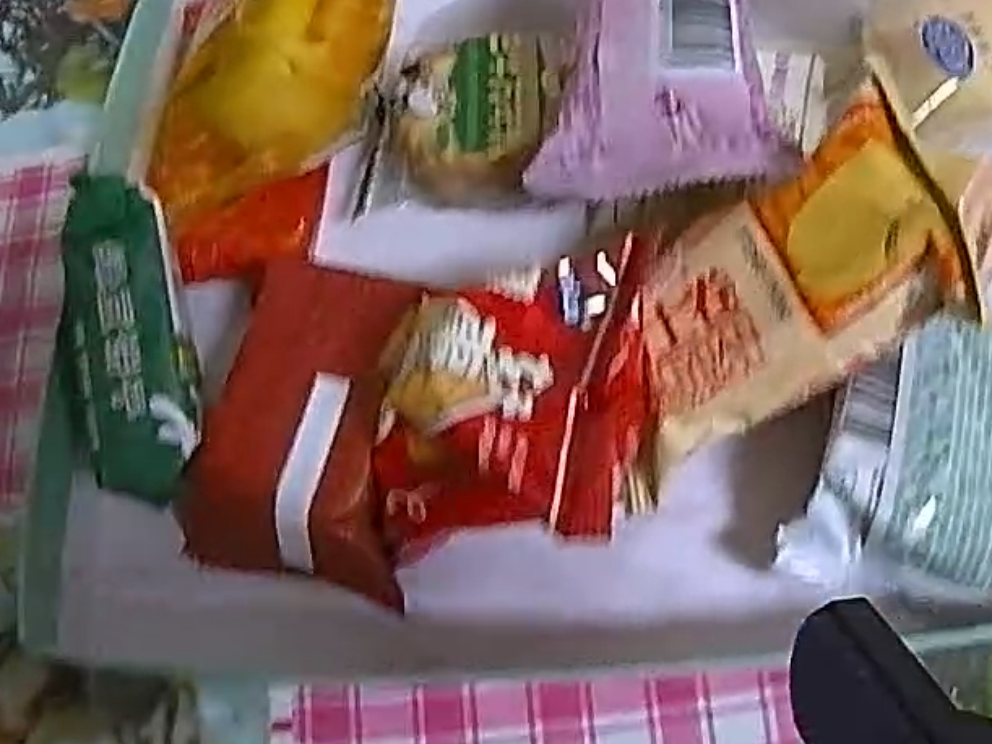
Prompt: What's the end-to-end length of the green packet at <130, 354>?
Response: 7.7 cm.

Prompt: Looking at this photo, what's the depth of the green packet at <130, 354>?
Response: 22.1 cm.

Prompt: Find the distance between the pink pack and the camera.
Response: 21.4 cm.

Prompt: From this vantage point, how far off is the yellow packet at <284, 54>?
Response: 24.6 cm.

